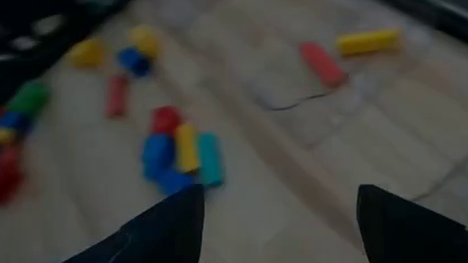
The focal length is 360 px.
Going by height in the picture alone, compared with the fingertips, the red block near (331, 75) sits higher.
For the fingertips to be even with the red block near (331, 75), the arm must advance 0.357 metres.
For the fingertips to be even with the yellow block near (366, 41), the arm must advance 0.369 metres.
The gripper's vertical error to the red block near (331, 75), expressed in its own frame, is 0.032 metres down.
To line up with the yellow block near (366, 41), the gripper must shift right.
